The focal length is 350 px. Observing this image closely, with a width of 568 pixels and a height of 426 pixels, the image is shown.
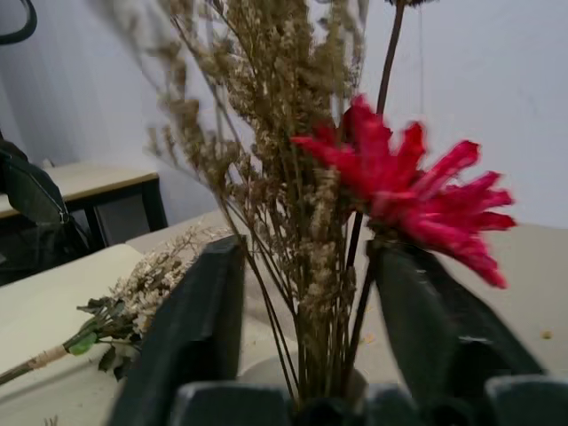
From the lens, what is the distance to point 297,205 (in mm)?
103

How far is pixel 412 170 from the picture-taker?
96mm

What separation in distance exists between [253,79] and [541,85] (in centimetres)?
49.7

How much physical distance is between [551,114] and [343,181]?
491mm

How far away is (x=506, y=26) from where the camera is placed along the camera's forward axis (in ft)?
1.482

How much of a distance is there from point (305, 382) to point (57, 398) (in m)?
0.288

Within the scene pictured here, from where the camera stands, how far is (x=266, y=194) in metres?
0.106

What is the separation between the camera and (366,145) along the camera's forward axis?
0.319 feet

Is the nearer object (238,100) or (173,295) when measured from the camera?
(173,295)

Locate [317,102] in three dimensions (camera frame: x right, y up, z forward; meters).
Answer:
(0.010, 0.031, 0.098)

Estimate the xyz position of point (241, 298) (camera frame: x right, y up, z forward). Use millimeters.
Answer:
(-11, -24, 99)

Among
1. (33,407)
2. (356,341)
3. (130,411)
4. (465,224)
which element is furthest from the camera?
(33,407)

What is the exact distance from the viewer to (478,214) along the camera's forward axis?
90 millimetres

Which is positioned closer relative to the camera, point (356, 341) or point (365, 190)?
point (365, 190)

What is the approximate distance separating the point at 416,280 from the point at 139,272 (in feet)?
1.063

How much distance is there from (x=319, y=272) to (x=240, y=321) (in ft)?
0.086

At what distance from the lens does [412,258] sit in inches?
3.42

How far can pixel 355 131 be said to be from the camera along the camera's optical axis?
0.327 ft

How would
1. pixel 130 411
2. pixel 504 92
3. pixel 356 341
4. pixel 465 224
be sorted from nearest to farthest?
pixel 130 411 → pixel 465 224 → pixel 356 341 → pixel 504 92

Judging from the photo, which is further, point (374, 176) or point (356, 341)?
point (356, 341)

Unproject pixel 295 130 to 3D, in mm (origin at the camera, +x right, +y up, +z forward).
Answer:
(4, 23, 100)

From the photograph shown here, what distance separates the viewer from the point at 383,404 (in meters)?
0.052

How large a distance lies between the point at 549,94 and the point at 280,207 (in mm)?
499
